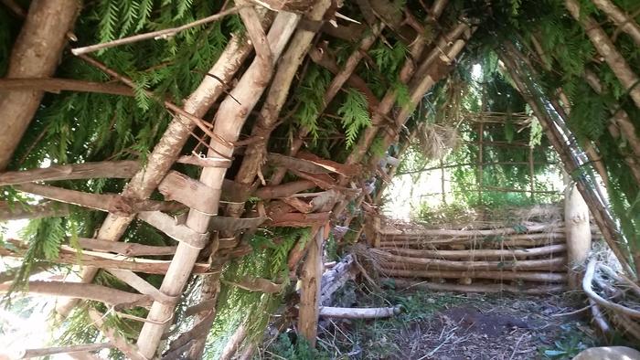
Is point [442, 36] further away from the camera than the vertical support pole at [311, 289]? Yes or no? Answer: No
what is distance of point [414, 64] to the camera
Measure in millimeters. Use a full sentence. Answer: Seen from the camera, point [414, 64] lies at a depth of 2262 mm.
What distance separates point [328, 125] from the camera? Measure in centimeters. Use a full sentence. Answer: Point [328, 125] appears at a camera distance of 233.7 cm.
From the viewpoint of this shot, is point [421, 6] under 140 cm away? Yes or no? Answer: No
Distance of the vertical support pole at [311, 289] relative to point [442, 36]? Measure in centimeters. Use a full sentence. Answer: The distance of point [442, 36] from the vertical support pole at [311, 289] is about 160.8 cm.
